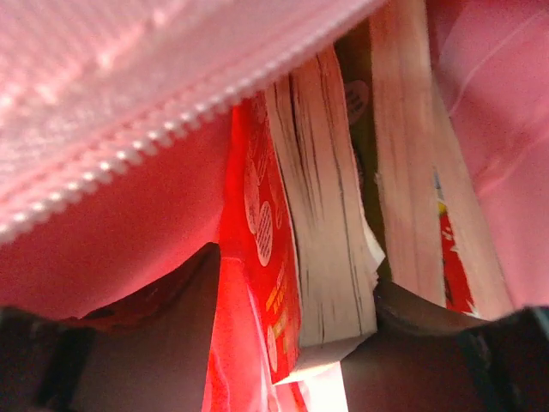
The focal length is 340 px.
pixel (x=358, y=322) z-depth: 8.2 centimetres
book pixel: (x=322, y=215)
